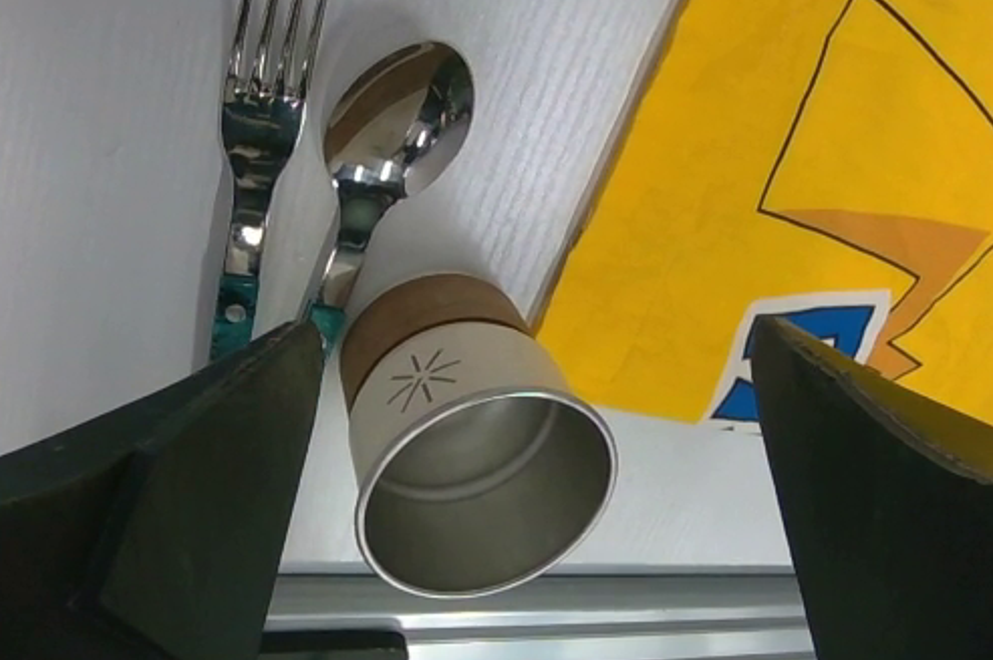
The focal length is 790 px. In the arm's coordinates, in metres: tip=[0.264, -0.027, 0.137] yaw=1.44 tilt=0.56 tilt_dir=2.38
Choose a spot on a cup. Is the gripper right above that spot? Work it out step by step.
Cup: pixel (468, 447)
Going straight down, the gripper lands at: (416, 166)
Offset right in the picture ~ 0.011 m
Offset up in the picture ~ -0.108 m
Picture right, in the arm's axes = (cos(yaw), sin(yaw)) = (cos(1.44), sin(1.44)) = (0.130, 0.991)
Picture up, in the arm's axes = (-sin(yaw), cos(yaw)) = (-0.991, 0.130)
Move = offset right * picture right + offset up * picture up = 0.011 * (0.130, 0.991) + (-0.108) * (-0.991, 0.130) = (0.108, -0.003) m
Goal = tip + move = (0.264, -0.027) + (0.108, -0.003) = (0.372, -0.030) m
Distance to move = sqrt(0.108**2 + (-0.003)**2) = 0.108 m
Lined up (within 0.02 m)? 0.108 >= 0.02, so no
